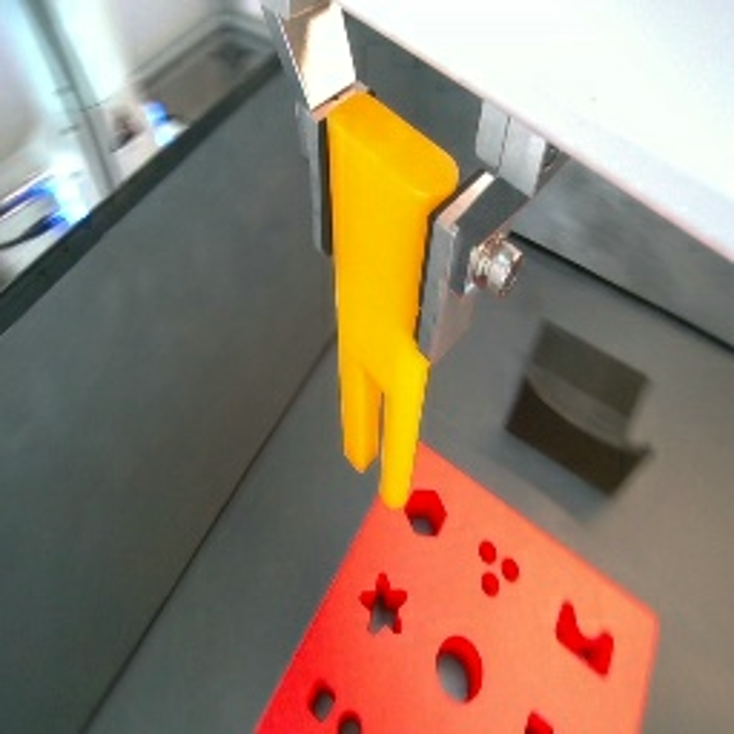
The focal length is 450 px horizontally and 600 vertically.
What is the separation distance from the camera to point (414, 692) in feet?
1.081

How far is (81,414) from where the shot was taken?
0.363 meters

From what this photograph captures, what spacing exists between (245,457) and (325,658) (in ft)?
0.575

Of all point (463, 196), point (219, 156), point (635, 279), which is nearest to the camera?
point (463, 196)

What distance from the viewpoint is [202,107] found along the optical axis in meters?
0.788

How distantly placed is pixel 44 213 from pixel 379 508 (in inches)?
19.86

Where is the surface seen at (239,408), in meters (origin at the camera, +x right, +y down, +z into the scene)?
(-0.120, 0.029, 0.452)

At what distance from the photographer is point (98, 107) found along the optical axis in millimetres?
543

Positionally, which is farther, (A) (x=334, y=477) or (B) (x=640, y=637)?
(A) (x=334, y=477)

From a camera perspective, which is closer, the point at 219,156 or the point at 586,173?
the point at 219,156

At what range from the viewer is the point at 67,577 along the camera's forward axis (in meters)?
0.352

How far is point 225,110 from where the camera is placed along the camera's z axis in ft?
1.513

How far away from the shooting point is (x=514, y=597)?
36.0 cm

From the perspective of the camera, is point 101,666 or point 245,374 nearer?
point 101,666

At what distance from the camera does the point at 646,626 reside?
1.152ft

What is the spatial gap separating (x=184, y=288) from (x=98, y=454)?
13.3cm

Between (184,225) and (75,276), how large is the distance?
0.101 m

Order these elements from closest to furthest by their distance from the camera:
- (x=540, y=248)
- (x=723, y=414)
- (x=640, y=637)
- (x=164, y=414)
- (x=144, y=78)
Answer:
(x=640, y=637)
(x=164, y=414)
(x=723, y=414)
(x=540, y=248)
(x=144, y=78)

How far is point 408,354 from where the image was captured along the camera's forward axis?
0.521 ft

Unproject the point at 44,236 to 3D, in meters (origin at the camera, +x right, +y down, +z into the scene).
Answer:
(-0.390, -0.125, 0.553)

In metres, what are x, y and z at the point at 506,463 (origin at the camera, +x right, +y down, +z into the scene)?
(0.155, 0.073, 0.470)

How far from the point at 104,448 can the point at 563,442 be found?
424 millimetres

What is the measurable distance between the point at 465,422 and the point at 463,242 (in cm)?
40.3
